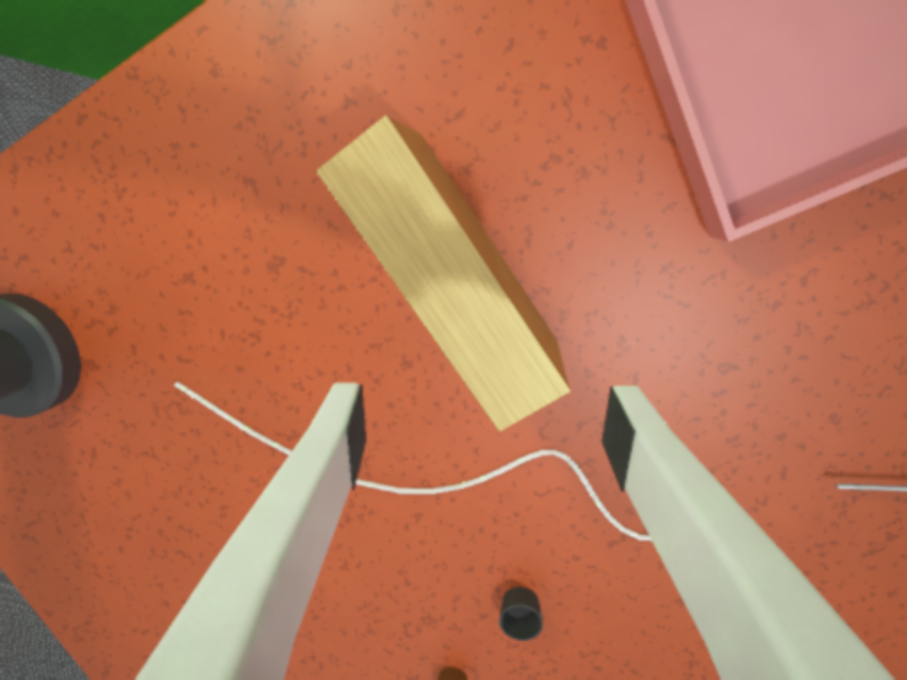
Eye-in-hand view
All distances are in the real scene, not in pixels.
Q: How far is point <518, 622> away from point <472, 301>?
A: around 27.6 cm
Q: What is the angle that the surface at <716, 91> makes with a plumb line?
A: around 90°
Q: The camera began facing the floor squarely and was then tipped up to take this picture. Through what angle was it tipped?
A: around 17°
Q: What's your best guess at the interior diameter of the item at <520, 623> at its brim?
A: around 2.8 cm
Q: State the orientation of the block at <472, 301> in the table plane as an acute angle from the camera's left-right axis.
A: around 55°
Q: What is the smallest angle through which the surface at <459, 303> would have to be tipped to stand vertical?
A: around 90°
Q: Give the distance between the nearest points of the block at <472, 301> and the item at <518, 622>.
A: around 16.8 cm
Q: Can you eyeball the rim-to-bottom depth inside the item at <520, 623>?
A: around 1.8 cm
